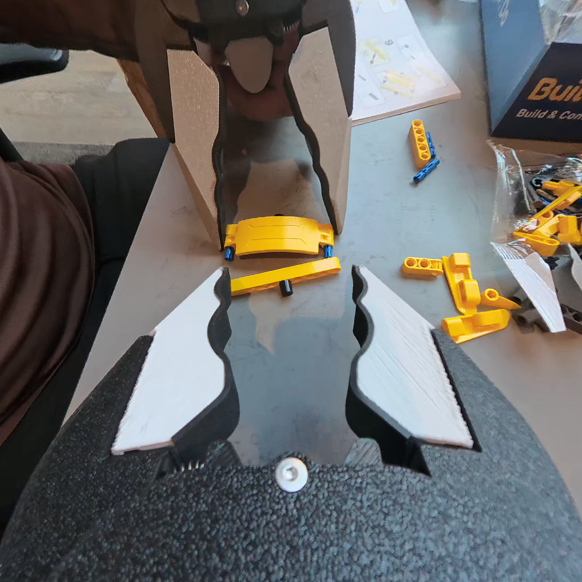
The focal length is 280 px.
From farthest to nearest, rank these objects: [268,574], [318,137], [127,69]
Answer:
1. [127,69]
2. [318,137]
3. [268,574]

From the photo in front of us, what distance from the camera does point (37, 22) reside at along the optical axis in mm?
236

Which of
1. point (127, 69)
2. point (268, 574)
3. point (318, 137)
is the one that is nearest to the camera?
point (268, 574)

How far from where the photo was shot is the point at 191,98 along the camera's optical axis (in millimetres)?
146

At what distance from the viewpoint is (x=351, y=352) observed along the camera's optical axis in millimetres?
157

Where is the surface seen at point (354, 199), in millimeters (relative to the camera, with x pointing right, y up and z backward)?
(45, 65, -197)

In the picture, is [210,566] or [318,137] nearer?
[210,566]

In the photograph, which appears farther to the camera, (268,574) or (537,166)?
(537,166)

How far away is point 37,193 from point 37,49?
20.6 centimetres

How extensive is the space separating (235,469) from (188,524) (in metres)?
0.011

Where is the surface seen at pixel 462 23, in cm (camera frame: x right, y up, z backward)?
(16.0, 24.9, -26.2)

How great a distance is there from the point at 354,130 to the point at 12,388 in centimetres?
33.9

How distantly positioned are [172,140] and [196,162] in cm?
1.6

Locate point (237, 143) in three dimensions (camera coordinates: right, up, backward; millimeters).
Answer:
(-43, 118, -225)

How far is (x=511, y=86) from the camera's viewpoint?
0.189m

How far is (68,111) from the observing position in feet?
4.337

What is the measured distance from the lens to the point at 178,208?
0.669 ft

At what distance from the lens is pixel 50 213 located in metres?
0.267

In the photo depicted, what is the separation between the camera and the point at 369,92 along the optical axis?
234 mm

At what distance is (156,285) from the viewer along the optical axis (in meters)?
0.181

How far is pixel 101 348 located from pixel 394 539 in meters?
0.180

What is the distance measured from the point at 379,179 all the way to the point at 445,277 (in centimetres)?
8.5
